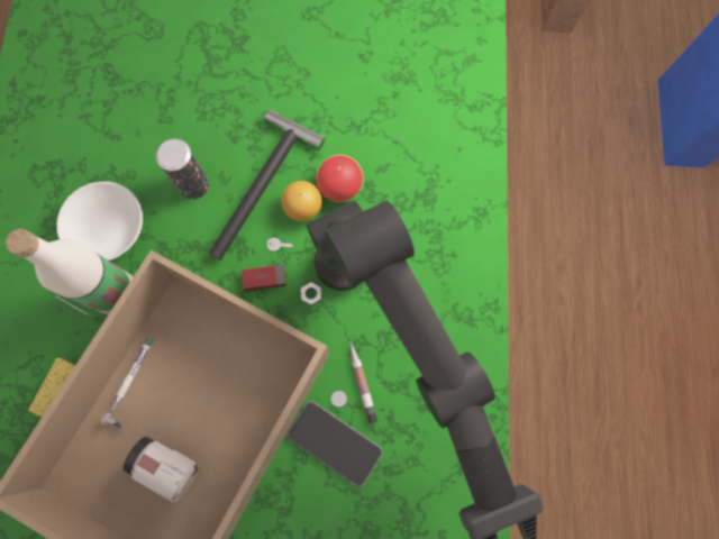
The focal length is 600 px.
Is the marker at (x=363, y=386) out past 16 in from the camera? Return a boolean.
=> True
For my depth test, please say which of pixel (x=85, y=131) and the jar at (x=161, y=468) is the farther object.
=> Pixel (x=85, y=131)
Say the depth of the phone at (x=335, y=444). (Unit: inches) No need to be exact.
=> 37 in
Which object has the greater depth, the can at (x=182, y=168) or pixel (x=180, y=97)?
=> Pixel (x=180, y=97)
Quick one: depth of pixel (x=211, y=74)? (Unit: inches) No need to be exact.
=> 43 in
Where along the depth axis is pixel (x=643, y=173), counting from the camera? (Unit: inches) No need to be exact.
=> 82 in
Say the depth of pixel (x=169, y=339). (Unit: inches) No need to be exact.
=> 39 in
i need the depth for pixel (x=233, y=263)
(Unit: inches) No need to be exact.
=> 40 in
